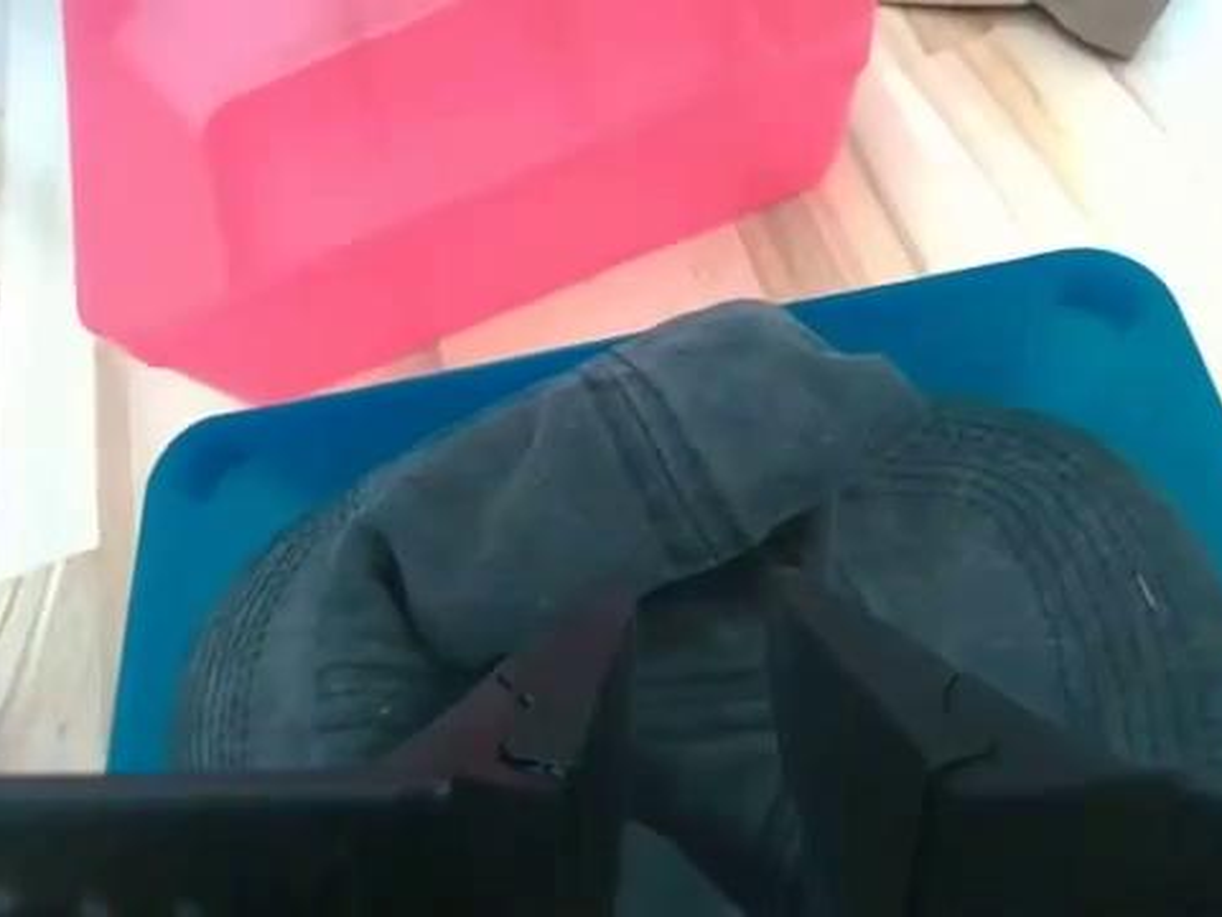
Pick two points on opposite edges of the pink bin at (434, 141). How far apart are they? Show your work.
Real size ≈ 23.6 cm
Edge pixels: (72, 201), (777, 201)
Size in the image = 777 - 72 = 705 px
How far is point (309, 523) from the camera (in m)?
0.214
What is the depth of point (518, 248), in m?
0.271
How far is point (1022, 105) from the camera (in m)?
0.293
